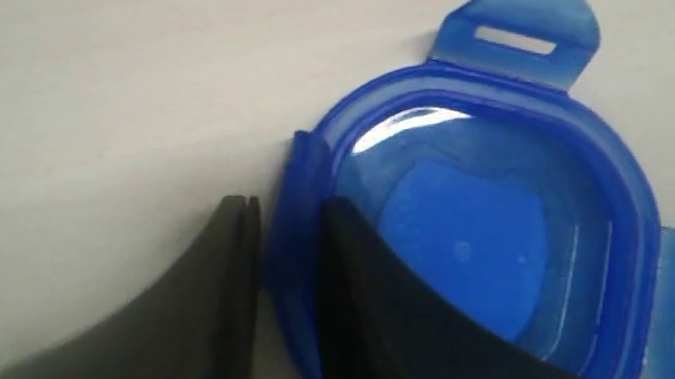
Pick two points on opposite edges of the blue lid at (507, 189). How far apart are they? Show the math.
Real size ≈ 8.6 cm
Endpoints: (283, 182), (651, 194)
Size in the image = sqrt((651 - 283)^2 + (194 - 182)^2) = 368 px
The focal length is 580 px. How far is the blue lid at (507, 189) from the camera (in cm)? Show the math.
Depth = focal length * real size / size in the image = 580 * 8.6 / 368 = 13.6 cm
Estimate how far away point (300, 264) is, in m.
0.13
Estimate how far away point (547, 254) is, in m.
0.14
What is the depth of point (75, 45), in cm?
13.9
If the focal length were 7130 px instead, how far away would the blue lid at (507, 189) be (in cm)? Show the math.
Depth = focal length * real size / size in the image = 7130 * 8.6 / 368 = 166.6 cm
